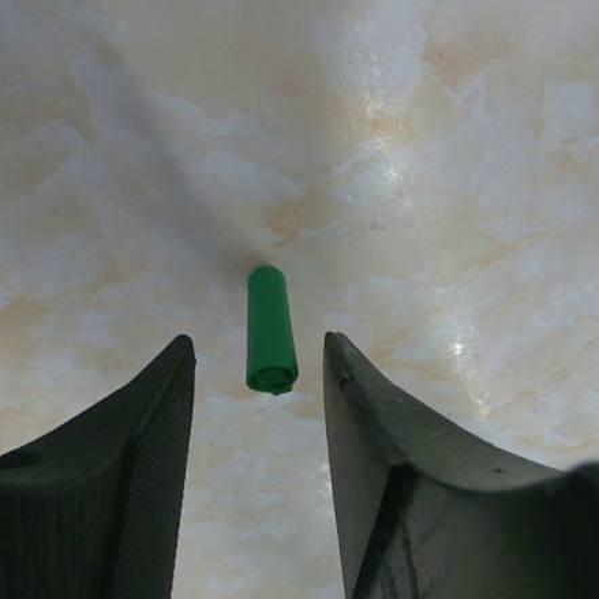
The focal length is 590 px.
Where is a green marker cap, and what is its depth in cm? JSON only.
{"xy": [272, 359], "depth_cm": 13.4}
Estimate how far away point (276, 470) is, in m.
0.217
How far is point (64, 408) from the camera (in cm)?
19.9
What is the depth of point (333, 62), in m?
0.137
